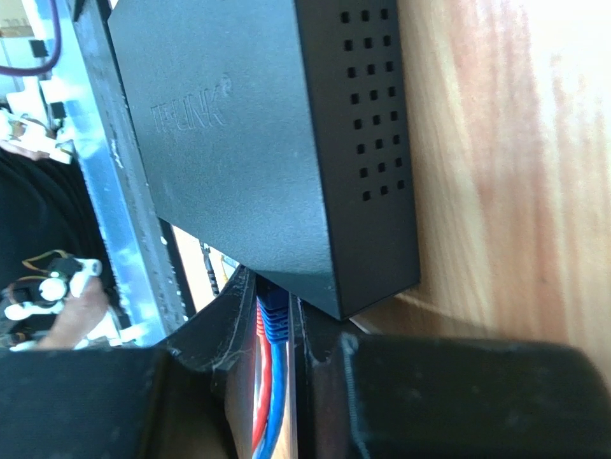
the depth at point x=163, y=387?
40 millimetres

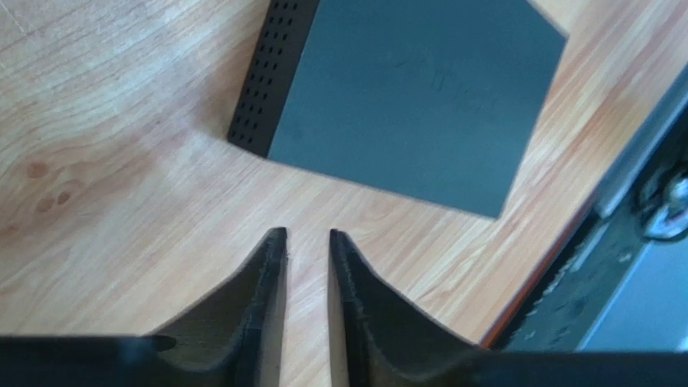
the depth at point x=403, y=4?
187 millimetres

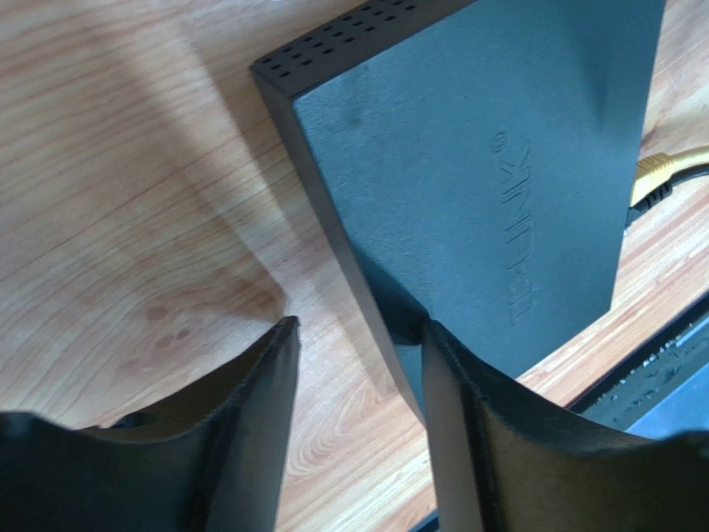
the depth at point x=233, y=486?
69 millimetres

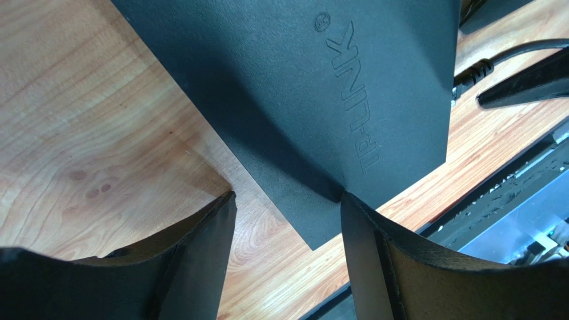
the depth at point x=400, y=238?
87 millimetres

